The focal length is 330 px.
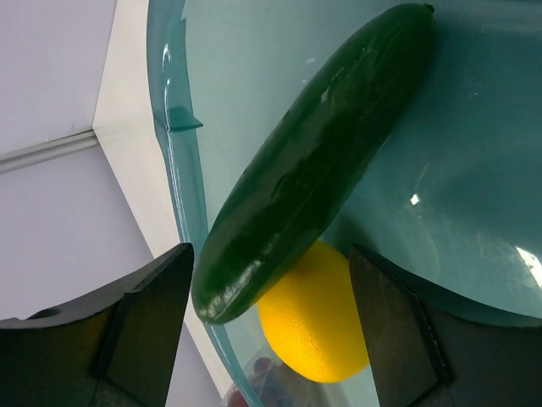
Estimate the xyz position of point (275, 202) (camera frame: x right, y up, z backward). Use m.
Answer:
(0.000, 0.002, -0.135)

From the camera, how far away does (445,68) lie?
0.405 ft

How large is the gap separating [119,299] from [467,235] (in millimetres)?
137

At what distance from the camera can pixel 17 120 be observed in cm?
52.4

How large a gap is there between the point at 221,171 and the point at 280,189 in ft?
0.589

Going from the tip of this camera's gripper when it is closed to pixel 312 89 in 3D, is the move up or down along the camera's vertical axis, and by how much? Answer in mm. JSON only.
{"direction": "up", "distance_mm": 64}

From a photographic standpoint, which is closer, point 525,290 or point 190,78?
point 525,290

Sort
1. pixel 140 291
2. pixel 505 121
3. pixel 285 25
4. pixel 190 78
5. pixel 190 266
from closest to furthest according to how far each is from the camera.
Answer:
pixel 140 291 → pixel 505 121 → pixel 190 266 → pixel 285 25 → pixel 190 78

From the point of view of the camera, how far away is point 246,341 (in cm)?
21.4

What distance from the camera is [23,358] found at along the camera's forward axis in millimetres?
51

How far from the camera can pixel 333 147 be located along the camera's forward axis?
0.402 feet

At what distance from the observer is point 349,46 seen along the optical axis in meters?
0.117

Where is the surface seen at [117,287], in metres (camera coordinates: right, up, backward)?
(-0.045, -0.023, -0.094)

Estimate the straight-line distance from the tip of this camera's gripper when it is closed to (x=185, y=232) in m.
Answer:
0.056

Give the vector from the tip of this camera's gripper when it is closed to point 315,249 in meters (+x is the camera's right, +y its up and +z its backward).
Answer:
(0.024, -0.004, -0.032)

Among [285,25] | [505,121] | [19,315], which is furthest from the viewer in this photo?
[19,315]

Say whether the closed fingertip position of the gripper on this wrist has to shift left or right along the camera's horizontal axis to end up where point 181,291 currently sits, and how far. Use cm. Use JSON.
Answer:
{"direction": "left", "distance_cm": 3.5}

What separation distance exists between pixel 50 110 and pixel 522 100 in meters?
0.635

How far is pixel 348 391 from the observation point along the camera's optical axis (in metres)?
0.278

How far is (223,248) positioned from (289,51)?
0.113 meters

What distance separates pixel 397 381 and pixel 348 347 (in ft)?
0.267

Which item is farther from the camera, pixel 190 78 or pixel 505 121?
pixel 190 78

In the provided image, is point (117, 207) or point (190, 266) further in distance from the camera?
point (117, 207)

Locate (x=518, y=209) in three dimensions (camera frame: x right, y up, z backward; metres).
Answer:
(0.092, -0.001, -0.123)

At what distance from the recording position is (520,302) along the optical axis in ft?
0.446

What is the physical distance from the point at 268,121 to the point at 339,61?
106mm

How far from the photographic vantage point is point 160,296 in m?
0.107
